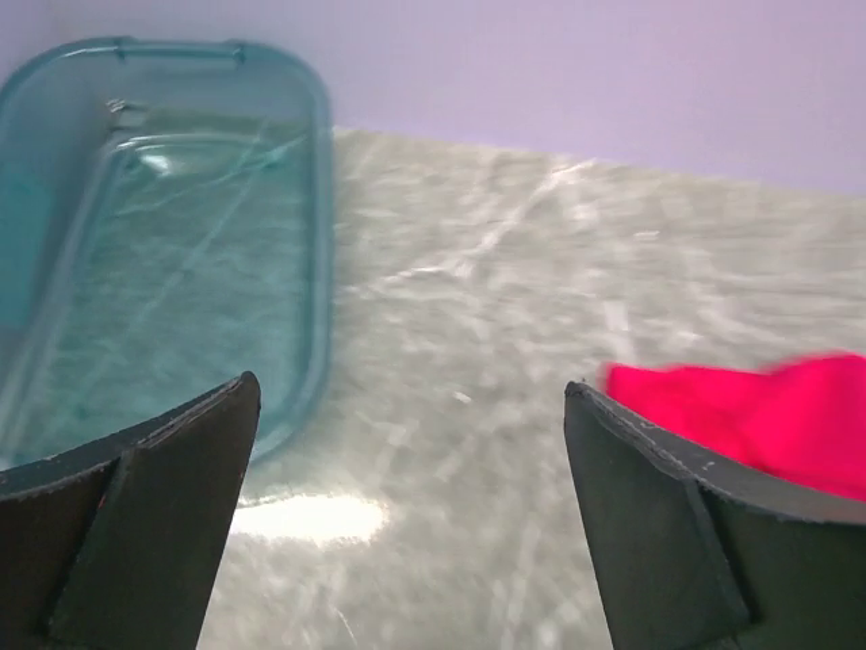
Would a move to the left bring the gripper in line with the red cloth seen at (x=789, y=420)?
No.
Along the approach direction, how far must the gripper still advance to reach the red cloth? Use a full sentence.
Along the tool axis, the red cloth sits beyond the tool tip by 12.5 cm.
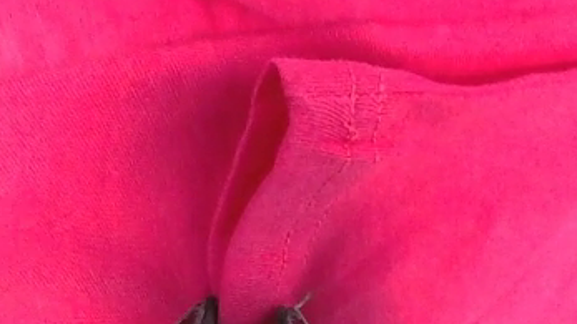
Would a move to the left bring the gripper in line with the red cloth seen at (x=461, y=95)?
No.
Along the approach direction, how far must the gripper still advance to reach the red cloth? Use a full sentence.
Along the tool axis, the red cloth sits beyond the tool tip by 3.3 cm.
